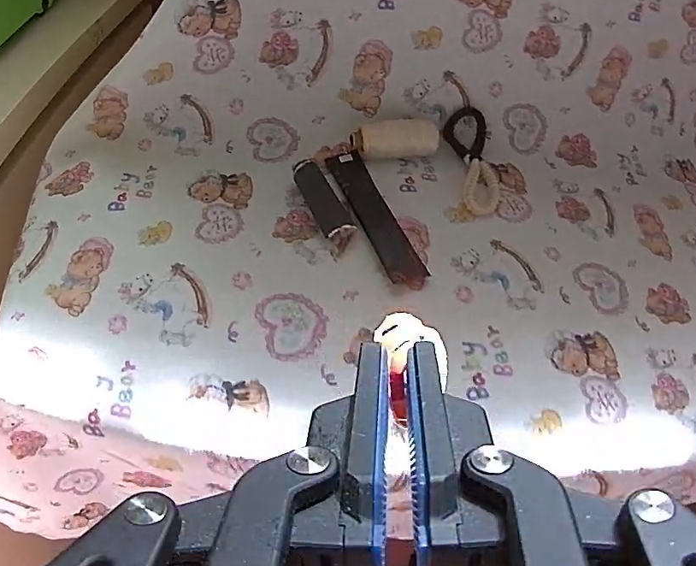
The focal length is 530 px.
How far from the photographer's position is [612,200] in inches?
12.36

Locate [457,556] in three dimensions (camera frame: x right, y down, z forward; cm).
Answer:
(1.5, 3.9, 6.6)

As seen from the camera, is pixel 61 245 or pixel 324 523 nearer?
pixel 324 523

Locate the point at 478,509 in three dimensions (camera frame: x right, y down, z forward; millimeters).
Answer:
(19, 35, 74)

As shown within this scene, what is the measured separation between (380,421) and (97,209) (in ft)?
0.78

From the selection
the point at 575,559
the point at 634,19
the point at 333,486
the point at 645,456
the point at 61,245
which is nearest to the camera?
the point at 575,559

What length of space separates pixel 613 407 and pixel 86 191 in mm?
304

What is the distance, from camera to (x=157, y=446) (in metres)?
0.20

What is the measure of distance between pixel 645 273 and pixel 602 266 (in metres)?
0.03

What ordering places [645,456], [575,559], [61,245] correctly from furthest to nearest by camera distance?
[61,245] > [645,456] > [575,559]

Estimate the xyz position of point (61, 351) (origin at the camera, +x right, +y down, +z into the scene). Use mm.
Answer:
(-132, 35, 217)

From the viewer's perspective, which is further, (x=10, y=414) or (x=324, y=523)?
(x=10, y=414)

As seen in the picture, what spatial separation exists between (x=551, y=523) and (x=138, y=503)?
6.1cm

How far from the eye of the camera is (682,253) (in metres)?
0.29

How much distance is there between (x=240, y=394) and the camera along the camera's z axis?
0.709 feet

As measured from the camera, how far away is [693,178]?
13.45 inches

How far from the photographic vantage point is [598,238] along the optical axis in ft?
0.96

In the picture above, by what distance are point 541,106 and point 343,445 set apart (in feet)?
1.00

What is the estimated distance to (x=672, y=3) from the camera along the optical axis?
0.27 metres

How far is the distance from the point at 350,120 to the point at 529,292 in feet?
0.51

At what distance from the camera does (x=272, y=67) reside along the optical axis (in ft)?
1.00

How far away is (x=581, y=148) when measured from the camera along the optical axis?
1.113 ft

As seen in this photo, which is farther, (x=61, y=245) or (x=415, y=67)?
(x=415, y=67)
